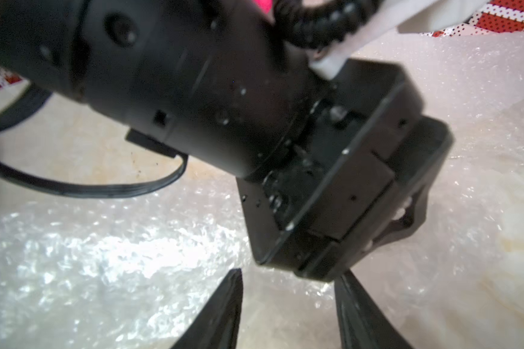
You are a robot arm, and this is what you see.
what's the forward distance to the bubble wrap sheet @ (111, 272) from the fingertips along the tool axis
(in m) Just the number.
0.060

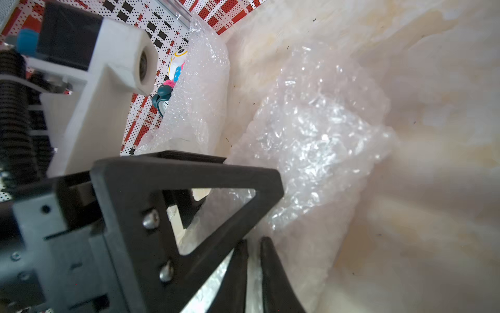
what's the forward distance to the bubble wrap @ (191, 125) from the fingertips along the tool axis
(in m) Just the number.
0.201

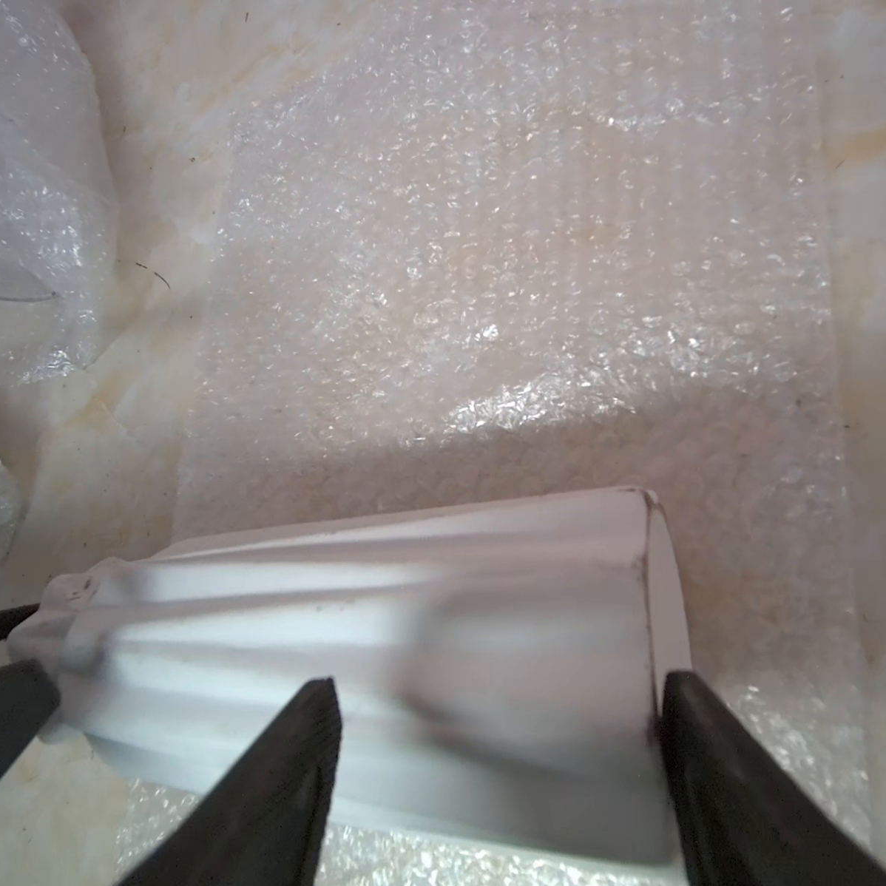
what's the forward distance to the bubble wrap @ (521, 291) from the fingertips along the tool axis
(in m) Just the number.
0.152

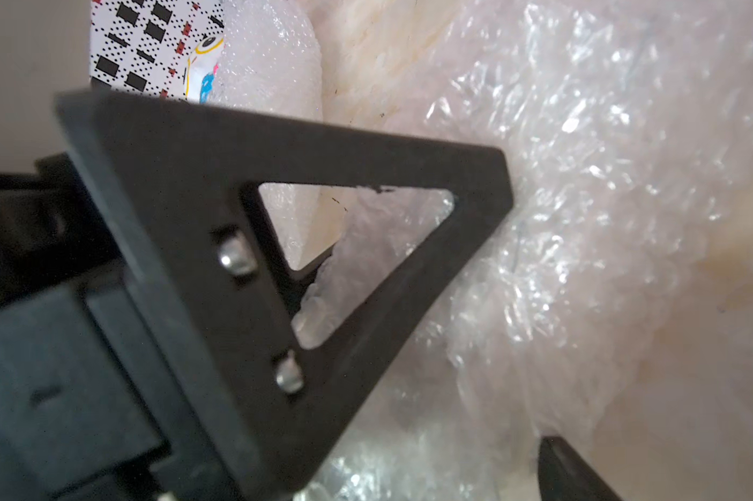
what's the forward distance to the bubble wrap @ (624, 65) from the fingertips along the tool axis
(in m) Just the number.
0.034

